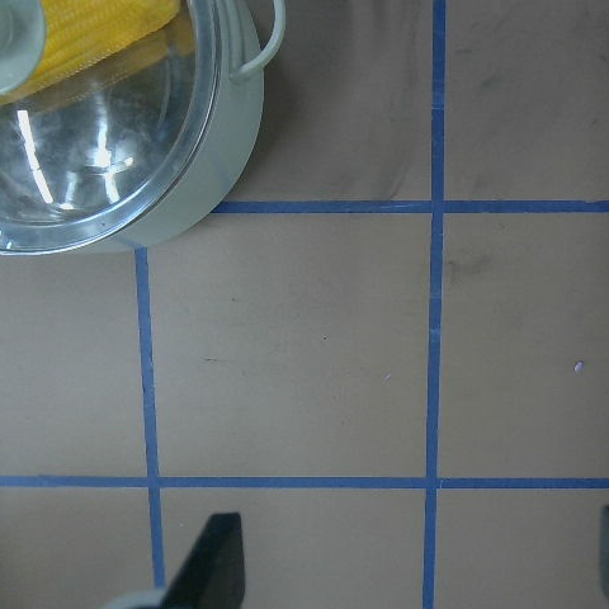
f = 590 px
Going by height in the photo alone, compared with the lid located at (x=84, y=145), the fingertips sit lower.
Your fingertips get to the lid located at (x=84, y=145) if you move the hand 22.2 centimeters to the left, 14.9 centimeters up and 27.9 centimeters forward.
